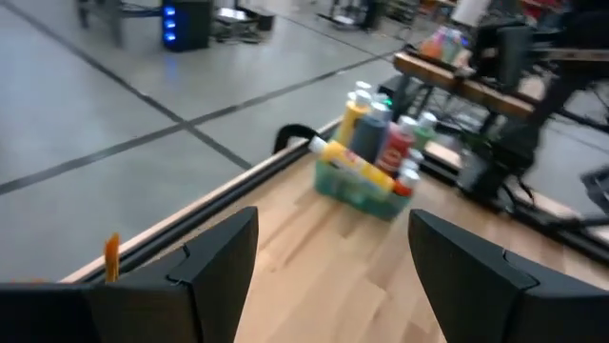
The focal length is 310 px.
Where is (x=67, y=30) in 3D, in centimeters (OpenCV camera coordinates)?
(-236.7, -142.5, 301.6)

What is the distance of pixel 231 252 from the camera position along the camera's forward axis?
0.08 metres

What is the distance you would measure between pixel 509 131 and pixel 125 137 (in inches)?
81.29

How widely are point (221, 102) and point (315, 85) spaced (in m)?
1.20

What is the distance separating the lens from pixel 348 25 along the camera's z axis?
5467 millimetres

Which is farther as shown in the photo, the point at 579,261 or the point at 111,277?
the point at 579,261

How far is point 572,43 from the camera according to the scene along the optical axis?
28.7cm

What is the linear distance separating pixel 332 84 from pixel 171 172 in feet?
7.55

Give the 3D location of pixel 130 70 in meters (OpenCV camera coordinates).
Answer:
(-1.544, -0.916, 2.690)

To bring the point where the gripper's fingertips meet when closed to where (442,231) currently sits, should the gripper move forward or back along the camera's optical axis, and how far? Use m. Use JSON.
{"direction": "back", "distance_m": 0.024}

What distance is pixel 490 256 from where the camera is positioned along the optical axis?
2.77 inches

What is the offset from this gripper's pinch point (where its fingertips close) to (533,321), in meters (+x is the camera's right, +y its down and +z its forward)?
(0.031, 0.008, -0.054)

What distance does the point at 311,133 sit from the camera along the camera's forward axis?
27.12 inches

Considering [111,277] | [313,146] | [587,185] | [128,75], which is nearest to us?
[111,277]

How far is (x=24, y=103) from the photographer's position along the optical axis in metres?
1.99

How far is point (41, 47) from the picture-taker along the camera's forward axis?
262.6cm

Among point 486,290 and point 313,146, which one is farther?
point 313,146

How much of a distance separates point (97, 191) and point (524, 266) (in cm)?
186.3

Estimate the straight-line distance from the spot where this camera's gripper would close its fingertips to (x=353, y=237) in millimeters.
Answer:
428

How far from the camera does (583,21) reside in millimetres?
280

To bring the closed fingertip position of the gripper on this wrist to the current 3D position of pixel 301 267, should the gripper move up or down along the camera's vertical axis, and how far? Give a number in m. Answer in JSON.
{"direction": "down", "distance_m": 0.117}

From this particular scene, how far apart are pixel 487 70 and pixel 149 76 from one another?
2910 millimetres

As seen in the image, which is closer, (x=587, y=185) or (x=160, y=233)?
(x=160, y=233)

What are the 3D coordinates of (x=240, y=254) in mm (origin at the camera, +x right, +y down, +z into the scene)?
(-19, 23, 87)

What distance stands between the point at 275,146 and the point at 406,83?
1.32 meters

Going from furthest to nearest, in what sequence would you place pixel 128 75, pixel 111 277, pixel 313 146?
1. pixel 128 75
2. pixel 313 146
3. pixel 111 277

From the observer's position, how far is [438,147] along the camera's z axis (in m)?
0.88
